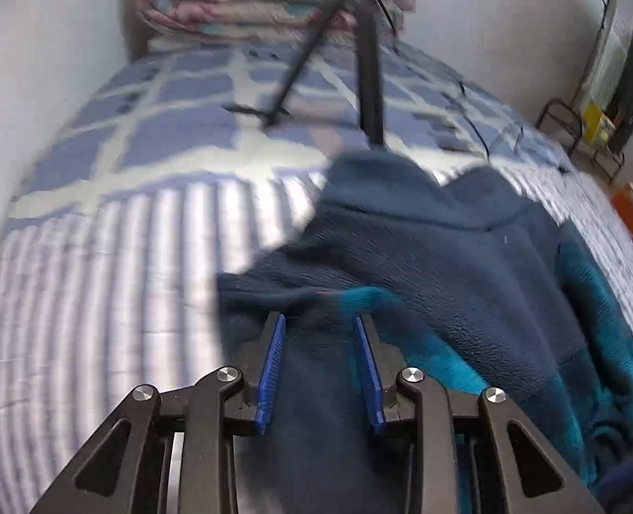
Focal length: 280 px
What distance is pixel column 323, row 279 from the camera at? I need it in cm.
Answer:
Looks like 13.0 centimeters.
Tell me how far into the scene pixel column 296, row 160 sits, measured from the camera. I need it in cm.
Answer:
Maybe 23.3 centimeters.
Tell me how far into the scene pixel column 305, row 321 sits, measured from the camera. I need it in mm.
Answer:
I'd estimate 116 millimeters.
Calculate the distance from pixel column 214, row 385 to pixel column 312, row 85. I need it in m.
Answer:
It comes to 0.454 meters.
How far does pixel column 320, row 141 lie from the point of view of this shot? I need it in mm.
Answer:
Maybe 260 millimeters.
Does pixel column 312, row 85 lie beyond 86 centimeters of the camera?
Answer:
No
